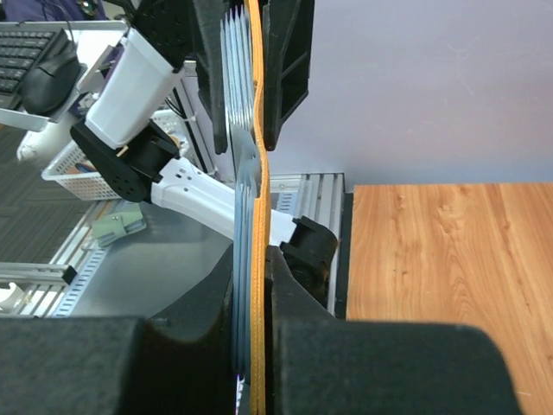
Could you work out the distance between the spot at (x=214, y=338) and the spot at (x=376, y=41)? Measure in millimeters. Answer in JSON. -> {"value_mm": 634}
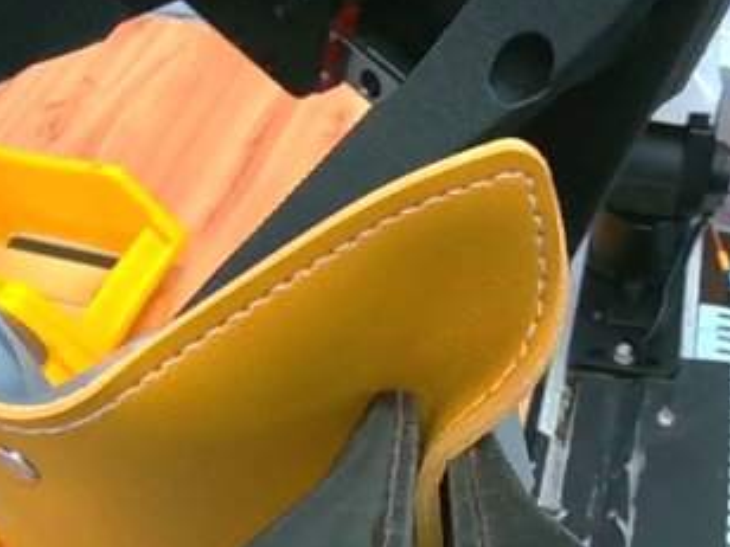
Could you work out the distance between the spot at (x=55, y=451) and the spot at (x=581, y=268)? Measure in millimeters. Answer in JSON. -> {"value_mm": 592}
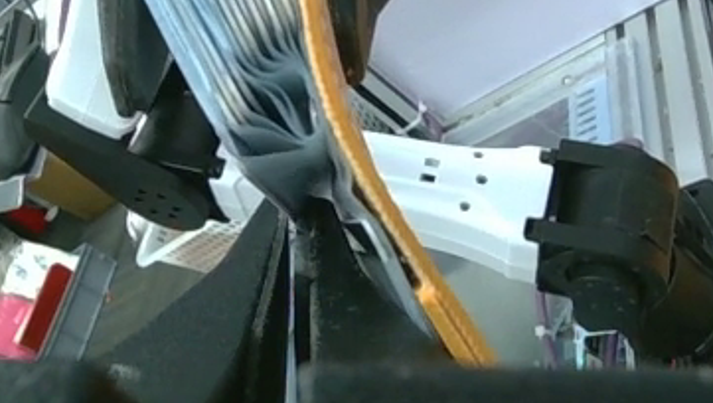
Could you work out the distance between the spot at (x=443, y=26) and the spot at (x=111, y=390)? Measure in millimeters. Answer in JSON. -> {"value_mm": 765}
